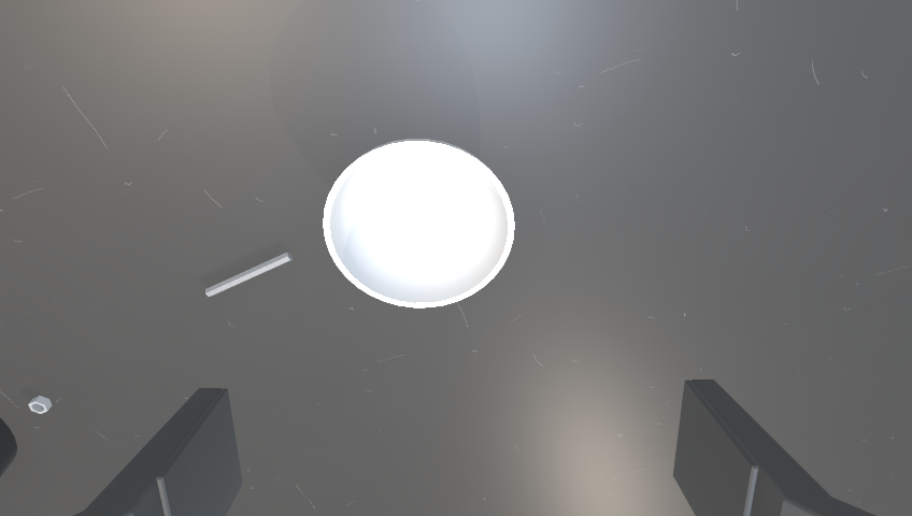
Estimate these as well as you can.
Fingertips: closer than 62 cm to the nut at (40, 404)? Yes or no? Yes.
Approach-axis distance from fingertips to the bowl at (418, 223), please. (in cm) 18.5 cm.
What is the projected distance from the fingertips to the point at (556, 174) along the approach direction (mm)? 184 mm.
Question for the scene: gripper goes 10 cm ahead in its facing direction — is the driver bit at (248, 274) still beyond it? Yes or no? Yes.
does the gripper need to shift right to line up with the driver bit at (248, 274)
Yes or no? No.
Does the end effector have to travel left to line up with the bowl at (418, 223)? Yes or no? Yes.
